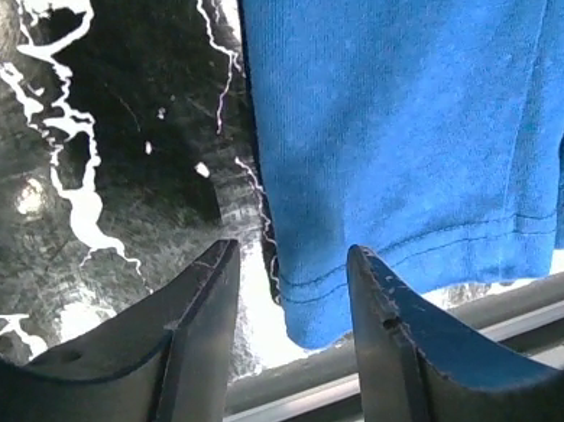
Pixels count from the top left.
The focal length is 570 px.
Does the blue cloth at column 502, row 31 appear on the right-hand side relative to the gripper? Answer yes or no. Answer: Yes
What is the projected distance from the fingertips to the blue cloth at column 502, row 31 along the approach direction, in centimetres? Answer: 4.5
